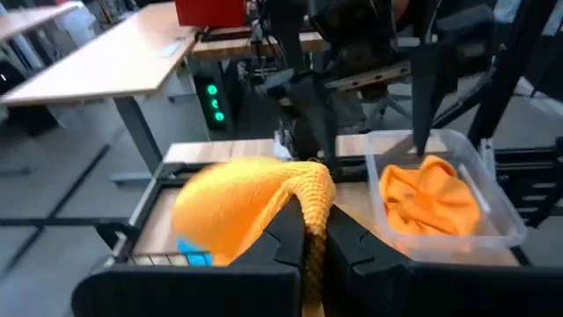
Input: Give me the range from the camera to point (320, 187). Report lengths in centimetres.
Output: 9.7 cm.
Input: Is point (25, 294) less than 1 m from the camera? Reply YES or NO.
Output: NO.
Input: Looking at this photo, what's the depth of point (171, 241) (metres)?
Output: 0.598 m.
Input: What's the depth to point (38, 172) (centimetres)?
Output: 223.5 cm.
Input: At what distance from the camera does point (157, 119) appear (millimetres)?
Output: 2675 mm.
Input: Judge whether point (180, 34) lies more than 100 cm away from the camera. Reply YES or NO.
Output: YES.
